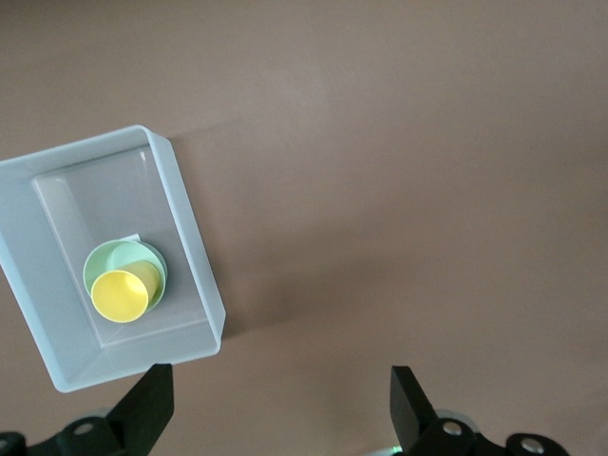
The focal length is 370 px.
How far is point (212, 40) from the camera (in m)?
0.53
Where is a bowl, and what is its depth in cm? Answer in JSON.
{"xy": [103, 258], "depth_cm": 56.6}
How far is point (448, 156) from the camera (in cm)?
57.5
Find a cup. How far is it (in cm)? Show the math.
Location: (120, 294)
Endpoints: (116, 267), (140, 315)
Apparent size = sqrt((140 - 116)**2 + (315 - 267)**2) = 54 px
Physical size ~ 7.2 cm
Depth = focal length * physical size / apparent size = 370 * 7.2 / 54 = 49.3 cm
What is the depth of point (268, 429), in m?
0.66
